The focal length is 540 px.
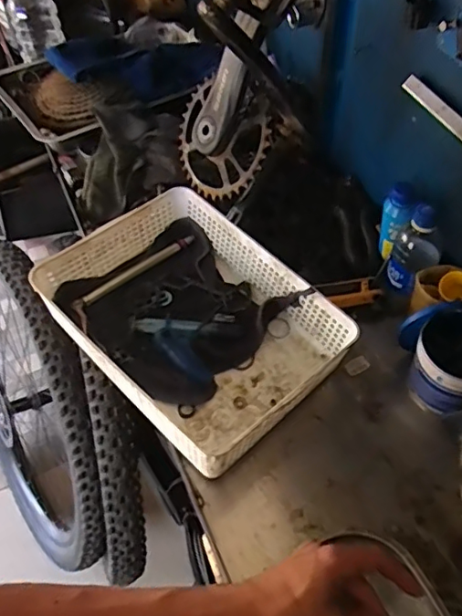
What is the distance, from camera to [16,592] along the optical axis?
0.390 m

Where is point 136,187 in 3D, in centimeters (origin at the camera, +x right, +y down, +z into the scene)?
(-14.9, -19.2, 86.9)

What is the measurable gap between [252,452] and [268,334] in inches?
6.28

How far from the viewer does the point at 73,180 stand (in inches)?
36.00

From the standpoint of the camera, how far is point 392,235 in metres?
0.708

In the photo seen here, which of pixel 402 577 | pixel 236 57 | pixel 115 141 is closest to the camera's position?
pixel 402 577

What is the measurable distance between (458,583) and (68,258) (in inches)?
22.51

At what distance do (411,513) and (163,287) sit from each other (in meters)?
0.417

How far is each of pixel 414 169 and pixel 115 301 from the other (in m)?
0.430

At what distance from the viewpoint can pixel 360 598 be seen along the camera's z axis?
0.444 metres

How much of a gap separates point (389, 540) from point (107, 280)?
468 mm

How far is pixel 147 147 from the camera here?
33.91 inches

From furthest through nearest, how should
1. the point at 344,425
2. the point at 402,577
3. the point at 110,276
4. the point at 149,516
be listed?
the point at 149,516
the point at 110,276
the point at 344,425
the point at 402,577

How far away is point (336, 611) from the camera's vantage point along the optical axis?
424mm

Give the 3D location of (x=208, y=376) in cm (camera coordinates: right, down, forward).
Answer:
(-2.7, 8.5, 67.8)

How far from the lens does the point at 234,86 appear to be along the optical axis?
1.741 ft

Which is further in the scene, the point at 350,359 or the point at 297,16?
the point at 297,16

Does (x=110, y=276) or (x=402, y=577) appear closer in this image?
(x=402, y=577)

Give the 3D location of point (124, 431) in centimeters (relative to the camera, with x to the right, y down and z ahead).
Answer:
(-16.8, 19.6, 88.7)

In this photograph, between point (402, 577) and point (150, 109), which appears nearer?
point (402, 577)

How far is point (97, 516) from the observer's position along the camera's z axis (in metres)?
0.995

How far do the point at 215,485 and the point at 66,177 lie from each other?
578 mm

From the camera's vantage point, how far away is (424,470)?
61.6 centimetres
